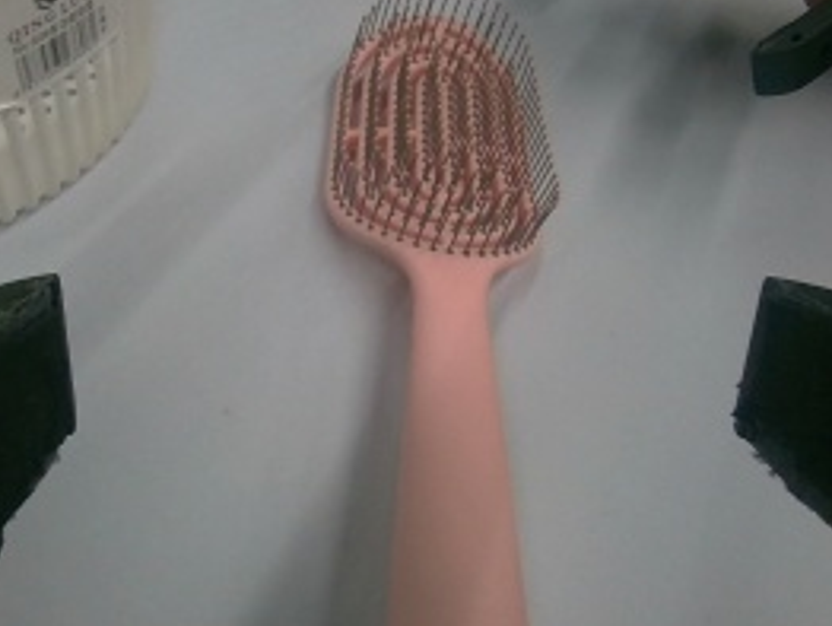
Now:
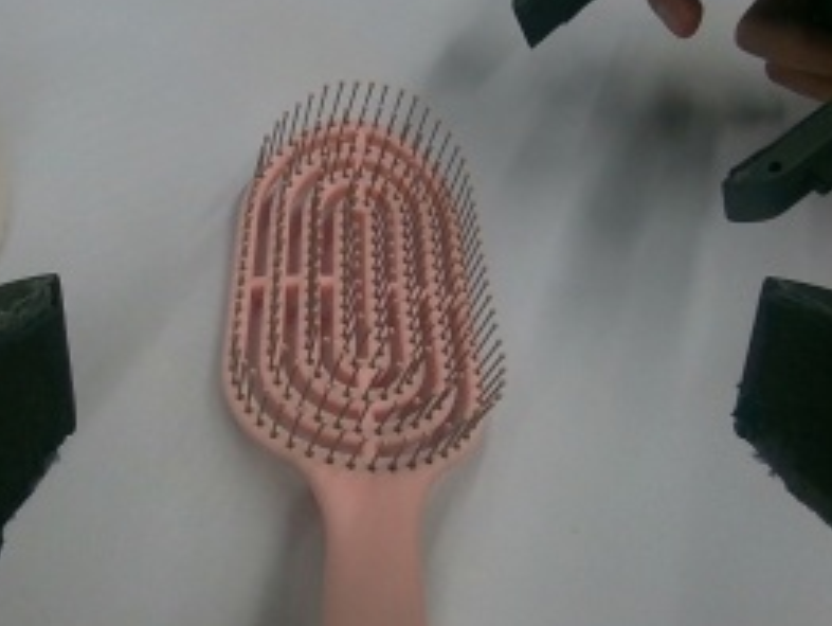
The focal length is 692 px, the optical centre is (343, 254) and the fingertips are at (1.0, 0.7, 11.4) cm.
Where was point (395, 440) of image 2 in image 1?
[466, 238]
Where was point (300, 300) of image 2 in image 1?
[389, 145]
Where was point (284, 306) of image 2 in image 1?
[376, 148]
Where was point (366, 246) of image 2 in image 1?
[444, 111]
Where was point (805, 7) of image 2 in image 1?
out of view
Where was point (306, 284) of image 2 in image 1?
[394, 134]
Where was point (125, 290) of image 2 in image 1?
[241, 137]
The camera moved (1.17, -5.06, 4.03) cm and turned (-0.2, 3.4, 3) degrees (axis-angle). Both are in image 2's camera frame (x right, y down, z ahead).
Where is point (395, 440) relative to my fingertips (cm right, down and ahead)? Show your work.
Same point in image 1: (466, 238)
Lens distortion: small
Without the rotation = (466, 238) rotated by (0.2, -3.4, -3) degrees = (423, 230)
Disparity in y = 230 − 440 = -210 px
Pixels from centre = 230 − 254 = -24 px
Depth = (focal length × move down − pixels from centre × move ahead) ÷ disparity = (692 × (-5.06) − (-24) × 4.03) ÷ (-210) = (-3501.52 − (-96.72)) ÷ (-210) = -3404.8 ÷ (-210) = 16.2 cm
Right of the camera = (x − centre x) × depth ÷ focal length = (395 − 343) × 16.2 ÷ 692 = 1.2 cm
Down from the camera = (y − centre y) × depth ÷ focal length = (440 − 254) × 16.2 ÷ 692 = 4.4 cm
From the fingertips = (right, down, depth) − fingertips = (1.2, 4.4, 16.2) − (1.0, 0.7, 11.4) = (0.2, 3.7, 4.8) cm
Between the fingers? no
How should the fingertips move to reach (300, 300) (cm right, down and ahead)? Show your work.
Same point in image 1: (389, 145)
Lens distortion: small
Without the rotation = (389, 145) rotated by (0.2, -3.4, -3) degrees = (342, 142)
Disparity in y = 142 − 300 = -158 px
Pixels from centre = 142 − 254 = -112 px
Depth = (focal length × move down − pixels from centre × move ahead) ÷ disparity = (692 × (-5.06) − (-112) × 4.03) ÷ (-158) = (-3501.52 − (-451.36)) ÷ (-158) = -3050.16 ÷ (-158) = 19.3 cm
Right of the camera = (x − centre x) × depth ÷ focal length = (300 − 343) × 19.3 ÷ 692 = -1.2 cm
Down from the camera = (y − centre y) × depth ÷ focal length = (300 − 254) × 19.3 ÷ 692 = 1.3 cm
From the fingertips = (right, down, depth) − fingertips = (-1.2, 1.3, 19.3) − (1.0, 0.7, 11.4) = (-2.2, 0.6, 7.9) cm
Between the fingers? no
